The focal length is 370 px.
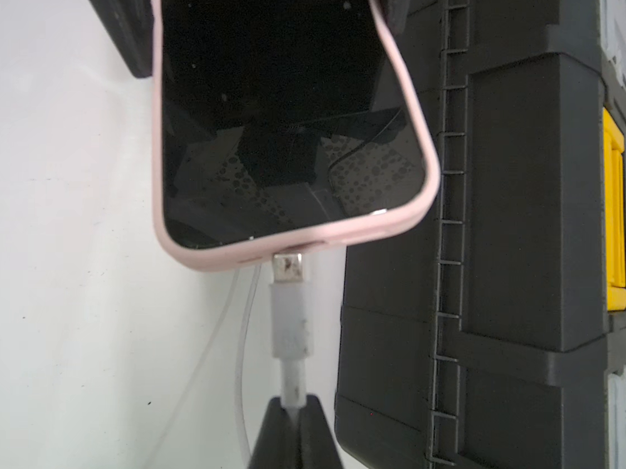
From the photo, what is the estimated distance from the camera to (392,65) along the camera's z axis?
0.103 meters

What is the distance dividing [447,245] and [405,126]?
184 millimetres

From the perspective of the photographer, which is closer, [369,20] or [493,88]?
[369,20]

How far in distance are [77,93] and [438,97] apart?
9.52 inches

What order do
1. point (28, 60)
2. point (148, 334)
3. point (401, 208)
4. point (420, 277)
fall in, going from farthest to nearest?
point (420, 277), point (148, 334), point (28, 60), point (401, 208)

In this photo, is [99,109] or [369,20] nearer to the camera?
[369,20]

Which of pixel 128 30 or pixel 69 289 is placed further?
pixel 69 289

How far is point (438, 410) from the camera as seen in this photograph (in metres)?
0.259

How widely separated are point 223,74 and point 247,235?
0.156ft

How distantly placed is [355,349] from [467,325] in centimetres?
10.0

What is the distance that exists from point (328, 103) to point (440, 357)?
20.6cm

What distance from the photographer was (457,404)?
25.2 cm

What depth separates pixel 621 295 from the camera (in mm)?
275

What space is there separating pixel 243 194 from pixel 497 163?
8.65 inches

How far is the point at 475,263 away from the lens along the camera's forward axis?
262mm

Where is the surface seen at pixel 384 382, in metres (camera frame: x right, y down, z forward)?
(0.054, 0.105, 0.301)

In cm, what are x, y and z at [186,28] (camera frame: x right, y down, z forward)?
(-4.0, -6.0, 11.0)

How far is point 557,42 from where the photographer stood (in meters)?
0.236

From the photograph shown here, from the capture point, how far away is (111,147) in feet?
0.680

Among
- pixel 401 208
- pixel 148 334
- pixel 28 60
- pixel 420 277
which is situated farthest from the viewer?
pixel 420 277

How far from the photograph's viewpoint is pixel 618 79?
0.282 m

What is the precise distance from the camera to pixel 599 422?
0.750 feet

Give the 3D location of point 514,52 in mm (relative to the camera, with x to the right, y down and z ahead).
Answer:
(133, -113, 249)
